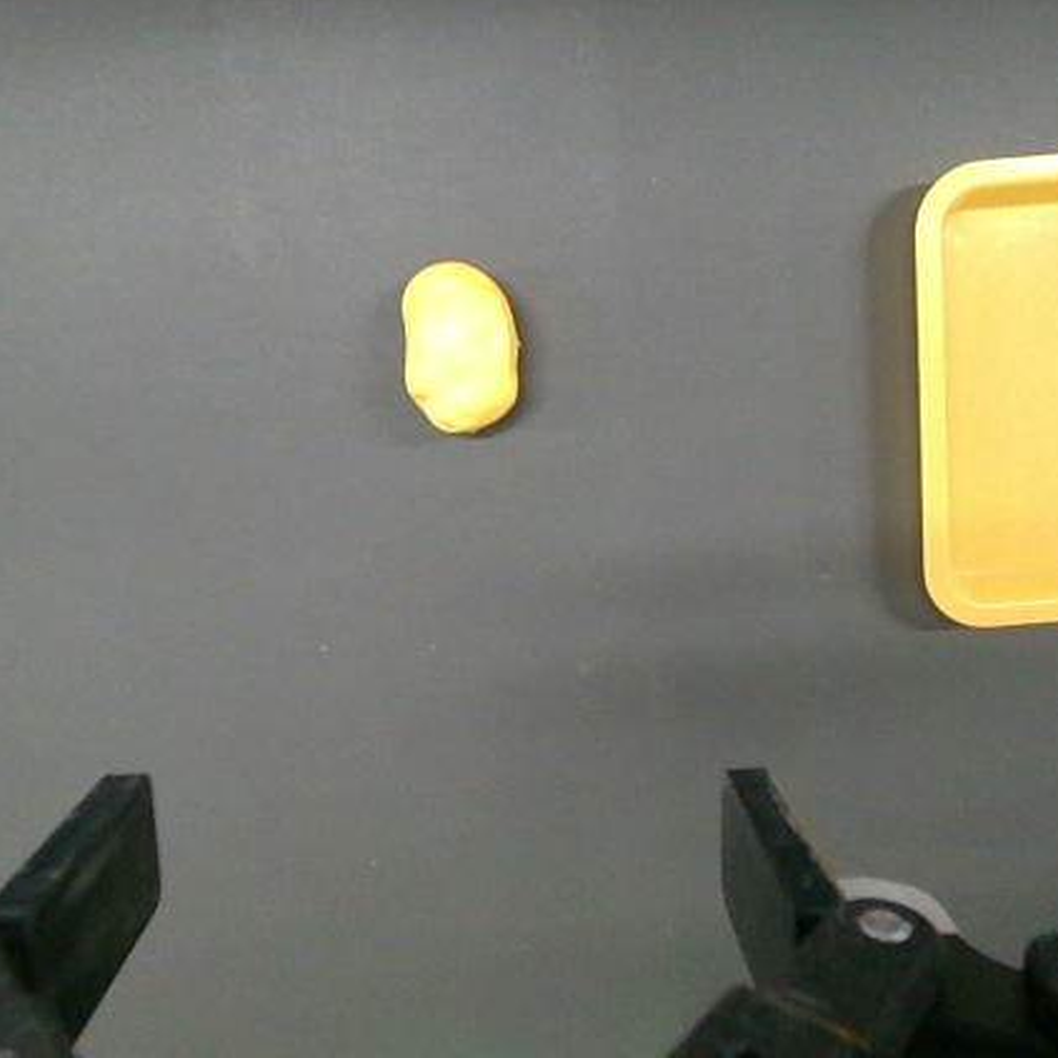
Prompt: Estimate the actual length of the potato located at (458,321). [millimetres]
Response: around 92 mm

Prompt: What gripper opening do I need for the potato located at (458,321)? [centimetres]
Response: around 6.1 cm

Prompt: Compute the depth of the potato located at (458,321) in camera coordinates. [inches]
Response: around 20.3 in

